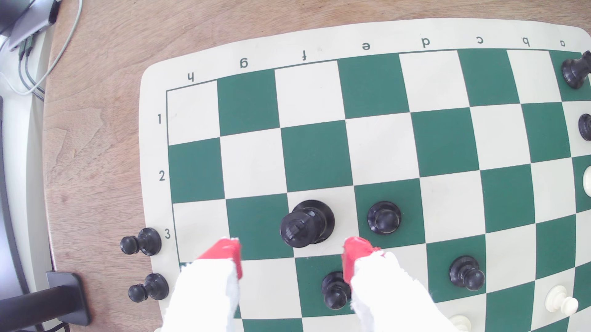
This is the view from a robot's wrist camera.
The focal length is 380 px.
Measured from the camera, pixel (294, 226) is 0.161 meters away.
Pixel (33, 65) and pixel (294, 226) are 0.330 meters apart.
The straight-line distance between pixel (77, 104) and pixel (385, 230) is 0.245 meters.
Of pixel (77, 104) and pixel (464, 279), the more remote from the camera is pixel (77, 104).
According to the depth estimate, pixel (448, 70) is 0.205 meters from the camera.
